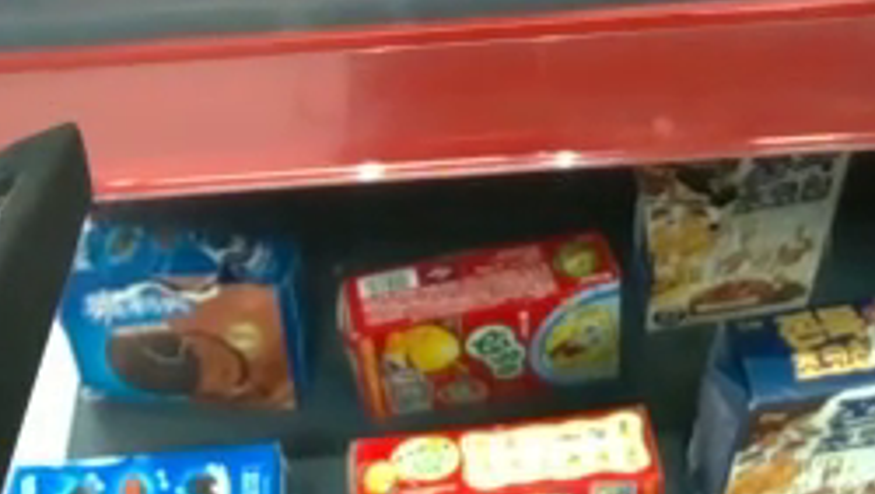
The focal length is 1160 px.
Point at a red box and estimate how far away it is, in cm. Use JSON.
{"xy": [477, 327], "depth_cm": 59.6}
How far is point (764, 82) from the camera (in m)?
0.289
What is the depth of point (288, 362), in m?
0.612
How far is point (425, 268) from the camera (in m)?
0.587
